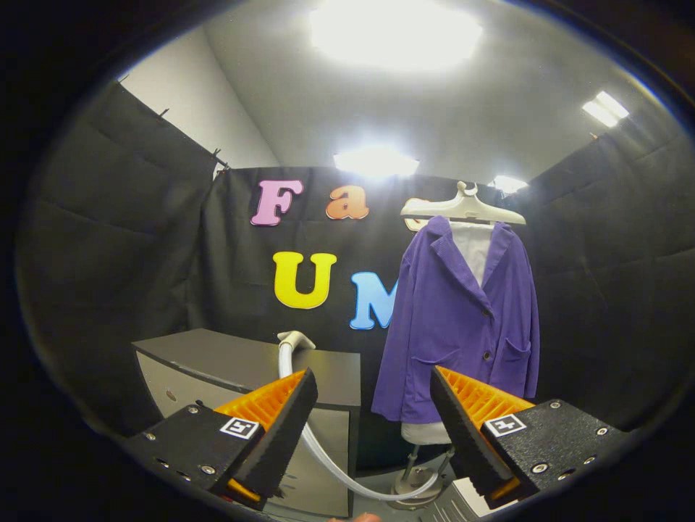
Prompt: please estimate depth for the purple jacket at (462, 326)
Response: 19.2 inches

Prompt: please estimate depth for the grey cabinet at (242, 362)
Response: 17.2 inches

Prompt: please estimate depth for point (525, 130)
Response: 58.5 inches

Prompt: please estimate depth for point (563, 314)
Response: 24.9 inches

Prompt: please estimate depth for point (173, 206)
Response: 36.2 inches

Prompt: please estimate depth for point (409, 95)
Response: 58.1 inches

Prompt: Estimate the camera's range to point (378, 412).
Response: 20.3 inches

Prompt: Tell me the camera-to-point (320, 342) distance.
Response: 39.8 inches

